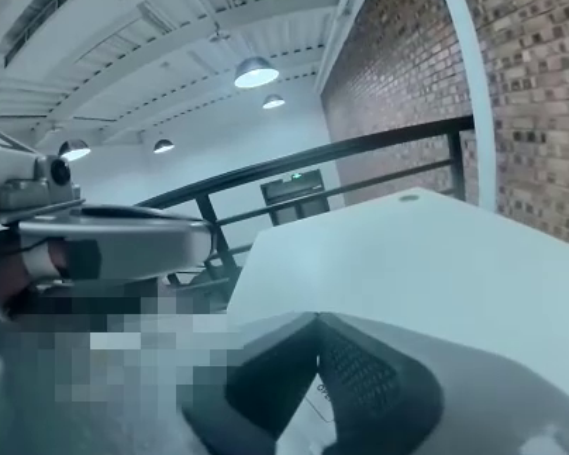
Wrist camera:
1. Say the depth of point (368,13).
~140 centimeters
2. Range to point (261,168)?
~99 centimeters
3. Identify the one closer to the camera: point (268,41) or point (313,226).
point (313,226)
4. Would you say point (221,286) or point (275,133) is farther from the camera?
point (275,133)
5. Measure how far point (221,286) and point (261,168) are from each other.
~76 centimeters
6. Depth estimate for point (155,37), please.
~196 centimeters
7. need distance point (368,13) to point (275,133)
~416 centimeters
